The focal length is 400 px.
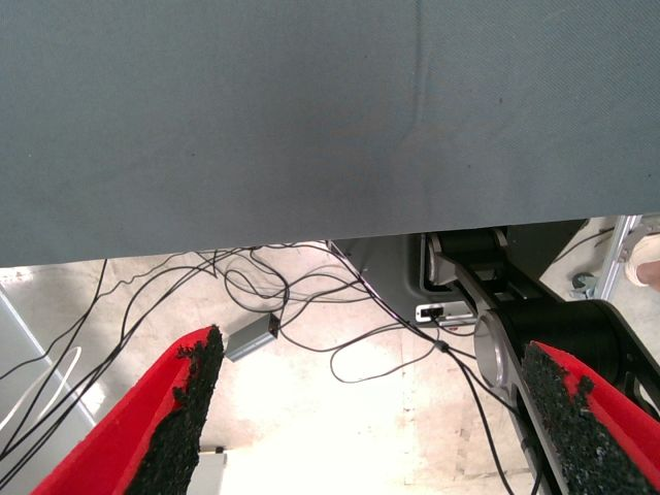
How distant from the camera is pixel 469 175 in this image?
0.780 ft

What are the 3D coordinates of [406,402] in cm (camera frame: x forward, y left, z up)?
(171.7, -30.0, -64.9)

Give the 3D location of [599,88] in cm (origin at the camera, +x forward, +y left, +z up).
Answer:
(21.2, -14.1, 8.8)

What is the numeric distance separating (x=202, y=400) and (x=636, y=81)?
0.26 meters

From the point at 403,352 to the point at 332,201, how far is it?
138.8cm

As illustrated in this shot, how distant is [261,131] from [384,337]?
135.2 centimetres

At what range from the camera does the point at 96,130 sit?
0.703 feet

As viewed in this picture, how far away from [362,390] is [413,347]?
1.031 ft

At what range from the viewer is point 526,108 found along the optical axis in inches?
8.55

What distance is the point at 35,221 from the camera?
243 millimetres

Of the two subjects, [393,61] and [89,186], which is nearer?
[393,61]

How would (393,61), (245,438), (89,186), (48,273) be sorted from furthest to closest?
(245,438) → (48,273) → (89,186) → (393,61)

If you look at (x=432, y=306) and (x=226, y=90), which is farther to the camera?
(x=432, y=306)

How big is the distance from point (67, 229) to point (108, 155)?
0.06 m

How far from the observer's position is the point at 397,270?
0.97m

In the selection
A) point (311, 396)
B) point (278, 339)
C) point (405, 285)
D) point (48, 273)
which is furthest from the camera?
point (311, 396)

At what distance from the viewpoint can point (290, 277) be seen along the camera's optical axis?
1.33 meters

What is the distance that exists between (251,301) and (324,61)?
1249 mm

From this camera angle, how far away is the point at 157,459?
0.06 meters

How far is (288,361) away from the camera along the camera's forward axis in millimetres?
1561

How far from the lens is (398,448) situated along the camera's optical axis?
1.91 m

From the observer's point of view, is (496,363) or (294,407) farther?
(294,407)

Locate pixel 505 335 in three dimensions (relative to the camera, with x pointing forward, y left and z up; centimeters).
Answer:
(52.2, -22.1, -11.0)
